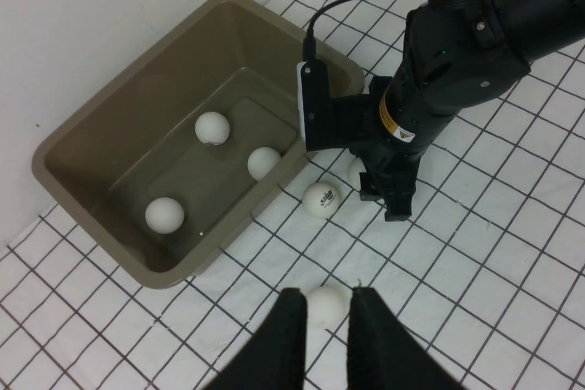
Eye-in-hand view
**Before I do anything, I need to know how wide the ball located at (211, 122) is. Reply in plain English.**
I'd estimate 3.8 cm.

